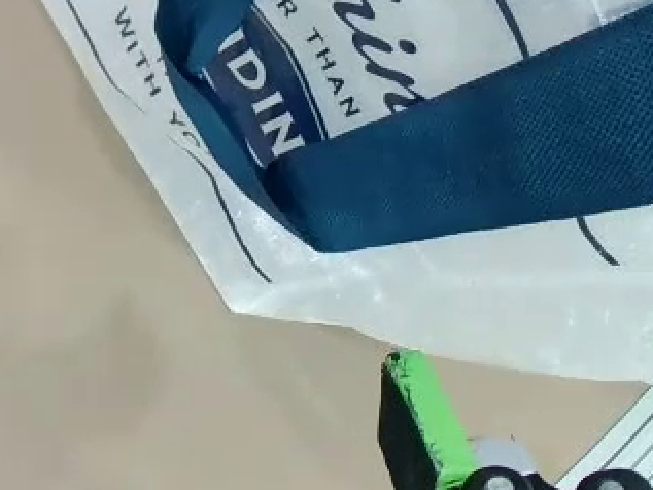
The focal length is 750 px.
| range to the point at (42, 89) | 36 cm |
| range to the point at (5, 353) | 35 cm |
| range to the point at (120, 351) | 37 cm |
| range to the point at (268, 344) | 40 cm |
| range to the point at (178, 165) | 38 cm |
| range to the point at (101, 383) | 37 cm |
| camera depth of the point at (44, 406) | 36 cm |
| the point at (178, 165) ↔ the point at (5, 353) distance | 13 cm |
